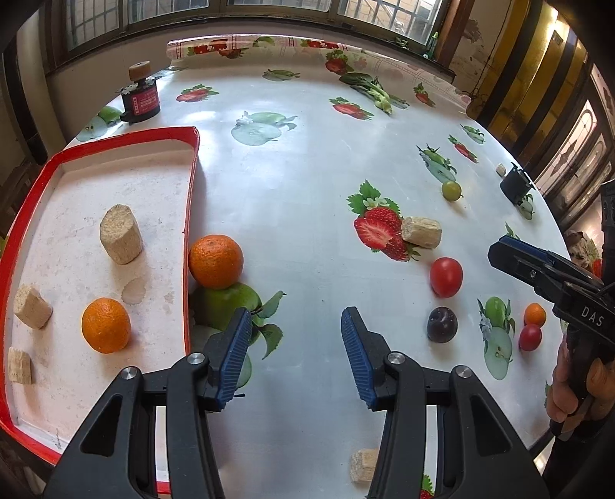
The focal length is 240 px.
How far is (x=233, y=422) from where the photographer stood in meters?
0.112

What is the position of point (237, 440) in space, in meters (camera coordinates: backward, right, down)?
(-0.105, -0.035, 0.114)

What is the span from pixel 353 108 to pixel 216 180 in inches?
11.49

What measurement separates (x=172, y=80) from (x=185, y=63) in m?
0.094

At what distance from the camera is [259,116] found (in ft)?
0.933

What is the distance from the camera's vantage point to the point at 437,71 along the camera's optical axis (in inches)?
35.17

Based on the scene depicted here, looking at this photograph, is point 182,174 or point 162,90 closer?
point 182,174

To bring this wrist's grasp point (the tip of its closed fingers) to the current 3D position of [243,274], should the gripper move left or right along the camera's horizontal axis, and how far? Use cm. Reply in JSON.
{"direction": "left", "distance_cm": 3.7}

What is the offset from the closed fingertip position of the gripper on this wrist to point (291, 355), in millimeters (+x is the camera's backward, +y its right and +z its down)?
(-10, -2, 31)

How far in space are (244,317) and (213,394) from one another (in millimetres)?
46

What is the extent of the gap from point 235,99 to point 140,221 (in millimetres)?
261

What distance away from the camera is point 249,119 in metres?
0.278

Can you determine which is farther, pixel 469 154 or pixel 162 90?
pixel 469 154

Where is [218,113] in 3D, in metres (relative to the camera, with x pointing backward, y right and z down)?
(-0.281, -0.109, -0.196)

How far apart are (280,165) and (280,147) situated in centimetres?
3.4

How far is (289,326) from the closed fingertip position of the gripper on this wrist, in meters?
0.025

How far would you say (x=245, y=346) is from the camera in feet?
0.335

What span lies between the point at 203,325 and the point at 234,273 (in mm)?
41

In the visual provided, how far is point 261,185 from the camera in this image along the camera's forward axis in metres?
0.213

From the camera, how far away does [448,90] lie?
1.579 ft

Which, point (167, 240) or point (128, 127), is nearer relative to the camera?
point (167, 240)

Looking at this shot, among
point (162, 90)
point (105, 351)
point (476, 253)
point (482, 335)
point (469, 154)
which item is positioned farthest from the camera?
point (469, 154)

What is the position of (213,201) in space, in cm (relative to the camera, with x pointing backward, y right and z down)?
(-19.5, -7.1, -4.4)

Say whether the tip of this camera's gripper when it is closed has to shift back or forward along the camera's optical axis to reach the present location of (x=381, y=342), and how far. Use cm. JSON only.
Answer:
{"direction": "back", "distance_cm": 4.3}

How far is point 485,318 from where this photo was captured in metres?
0.174

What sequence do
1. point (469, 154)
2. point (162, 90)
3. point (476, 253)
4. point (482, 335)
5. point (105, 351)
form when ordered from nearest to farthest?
point (105, 351)
point (482, 335)
point (476, 253)
point (162, 90)
point (469, 154)

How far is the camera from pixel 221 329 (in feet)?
0.465
